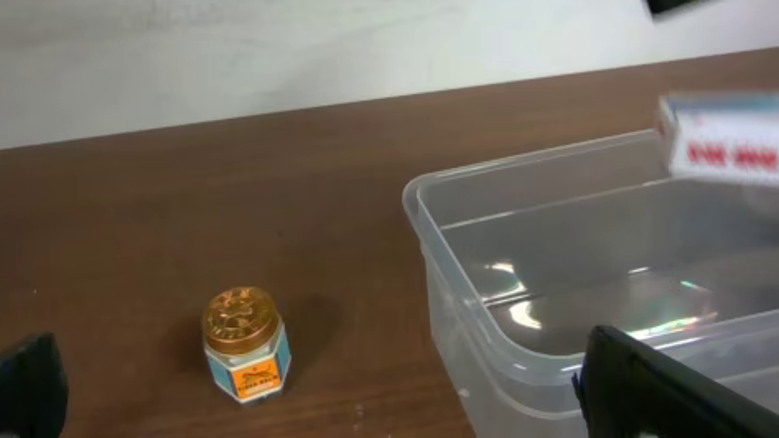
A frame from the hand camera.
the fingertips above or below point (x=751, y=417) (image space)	above
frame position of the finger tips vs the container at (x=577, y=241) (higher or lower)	lower
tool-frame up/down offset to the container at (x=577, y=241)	4.2 inches down
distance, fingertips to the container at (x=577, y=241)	10.6 inches
